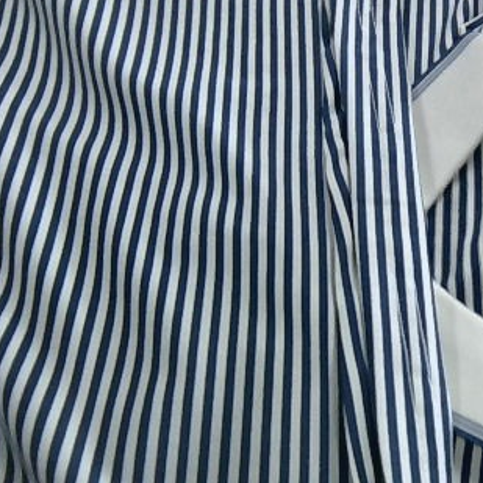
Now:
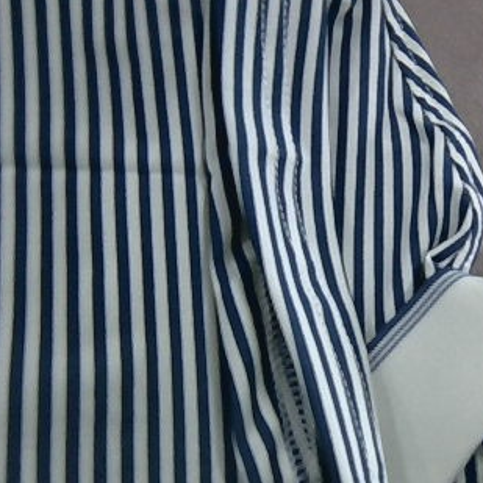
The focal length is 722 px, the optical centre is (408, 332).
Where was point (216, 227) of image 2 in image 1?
[325, 19]
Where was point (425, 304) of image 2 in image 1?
[458, 50]
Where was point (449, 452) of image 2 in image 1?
[470, 125]
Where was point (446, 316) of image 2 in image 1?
[471, 53]
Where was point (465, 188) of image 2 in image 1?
out of view
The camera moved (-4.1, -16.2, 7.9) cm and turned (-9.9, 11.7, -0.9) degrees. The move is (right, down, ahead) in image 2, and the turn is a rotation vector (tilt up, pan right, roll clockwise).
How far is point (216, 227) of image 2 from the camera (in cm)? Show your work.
Match in image 1: (325, 19)
Lens distortion: small
With the camera's turn undone = (325, 19) rotated by (9.9, -11.7, 0.9) degrees = (160, -166)
Disparity in y = -166 - 227 = -393 px
Pixels from centre = -166 - 332 = -498 px
Depth = (focal length * move down - pixels from centre * move ahead) / disparity = (722 * (-16.2) - (-498) * 7.9) / (-393) = (-11696.4 - (-3934.2)) / (-393) = -7762.2 / (-393) = 19.8 cm
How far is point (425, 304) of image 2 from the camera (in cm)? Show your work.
Match in image 1: (458, 50)
Lens distortion: small
With the camera's turn undone = (458, 50) rotated by (9.9, -11.7, 0.9) degrees = (313, -109)
Disparity in y = -109 - 304 = -413 px
Pixels from centre = -109 - 332 = -441 px
Depth = (focal length * move down - pixels from centre * move ahead) / disparity = (722 * (-16.2) - (-441) * 7.9) / (-413) = (-11696.4 - (-3483.9)) / (-413) = -8212.5 / (-413) = 19.9 cm
